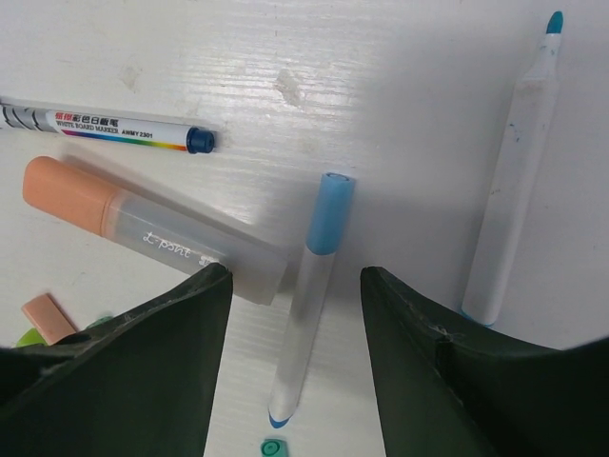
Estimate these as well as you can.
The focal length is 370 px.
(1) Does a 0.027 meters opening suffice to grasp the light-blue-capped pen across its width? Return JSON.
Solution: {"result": true}
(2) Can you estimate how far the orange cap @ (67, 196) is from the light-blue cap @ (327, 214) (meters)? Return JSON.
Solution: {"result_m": 0.110}
